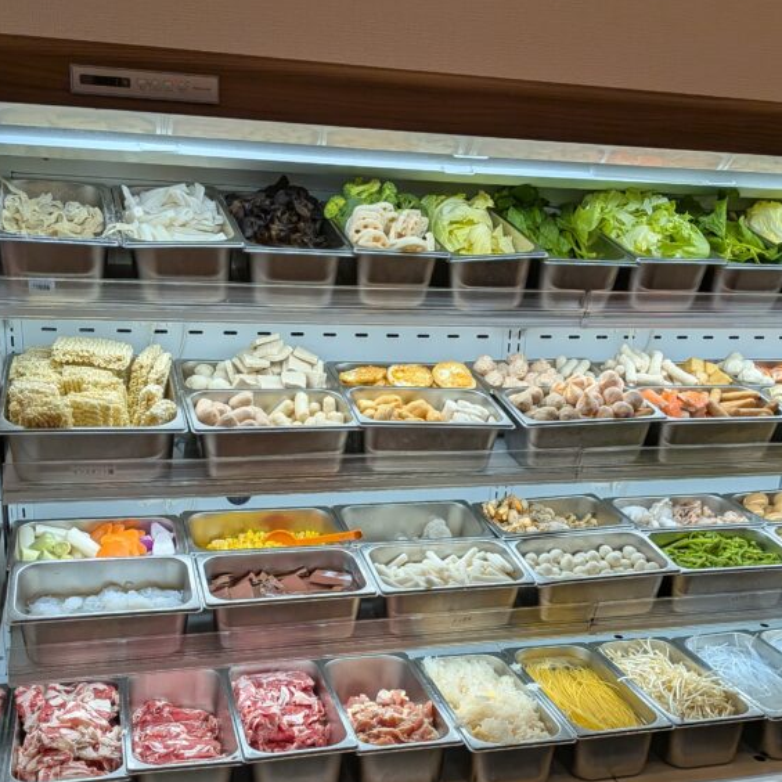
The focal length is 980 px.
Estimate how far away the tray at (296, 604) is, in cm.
158.5
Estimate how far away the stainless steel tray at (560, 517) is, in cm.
191.7
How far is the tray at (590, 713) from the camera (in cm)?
179.0
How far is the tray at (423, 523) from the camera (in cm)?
174.6
